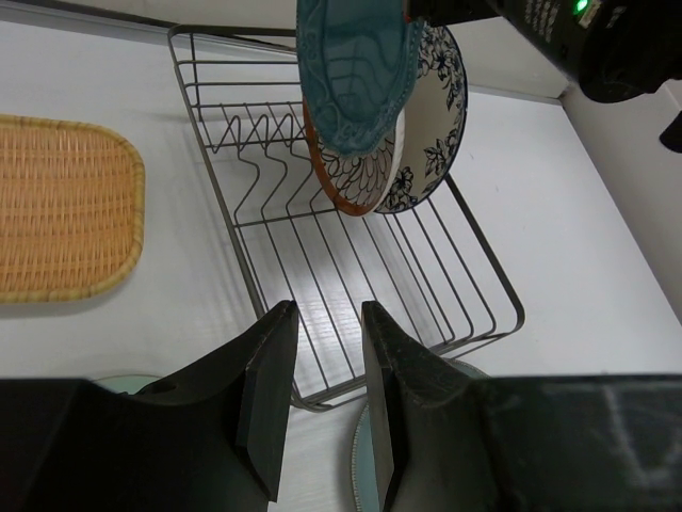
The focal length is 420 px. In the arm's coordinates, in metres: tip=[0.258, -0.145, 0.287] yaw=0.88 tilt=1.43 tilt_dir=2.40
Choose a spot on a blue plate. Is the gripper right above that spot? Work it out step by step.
Blue plate: pixel (356, 45)
Where the gripper would land: (234, 427)
Gap right in the image ≈ 0.040 m
Gap up in the image ≈ 0.272 m
Image right, in the arm's axes = (cos(yaw), sin(yaw)) = (cos(0.88), sin(0.88)) = (0.637, 0.771)
Image up, in the arm's axes = (-sin(yaw), cos(yaw)) = (-0.771, 0.637)
Move = gap right × image right + gap up × image up = 0.040 × (0.637, 0.771) + 0.272 × (-0.771, 0.637) = (-0.184, 0.204) m
New position = tip + move = (0.258, -0.145) + (-0.184, 0.204) = (0.074, 0.059) m
Length of the move = √((-0.184)² + 0.204²) = 0.275 m
Lined up (within 0.02 m)? 0.275 ≥ 0.02, so no
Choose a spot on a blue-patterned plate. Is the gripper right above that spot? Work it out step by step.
Blue-patterned plate: pixel (437, 106)
Where the gripper would land: (234, 427)
Gap right in the image ≈ 0.144 m
Gap up in the image ≈ 0.285 m
Image right, in the arm's axes = (cos(yaw), sin(yaw)) = (cos(0.88), sin(0.88)) = (0.637, 0.771)
Image up, in the arm's axes = (-sin(yaw), cos(yaw)) = (-0.771, 0.637)
Move = gap right × image right + gap up × image up = 0.144 × (0.637, 0.771) + 0.285 × (-0.771, 0.637) = (-0.128, 0.293) m
New position = tip + move = (0.258, -0.145) + (-0.128, 0.293) = (0.130, 0.148) m
Length of the move = √((-0.128)² + 0.293²) = 0.320 m
Lined up (within 0.02 m)? 0.320 ≥ 0.02, so no
